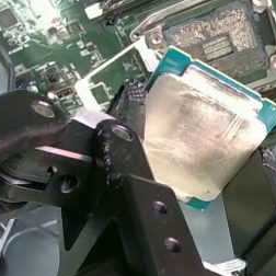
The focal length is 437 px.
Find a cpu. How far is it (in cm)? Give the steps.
Position in the image: (205, 128)
Edge pixels: (144, 103), (244, 160)
Apparent span = √((244 - 144)² + (160 - 103)²) = 115 px
Physical span ≈ 4.0 cm
Distance from the camera = focal length · physical span / apparent span = 437 · 4.0 / 115 = 15.2 cm
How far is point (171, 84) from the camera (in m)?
0.136
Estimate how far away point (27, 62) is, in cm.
30.4
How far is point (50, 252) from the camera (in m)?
0.351
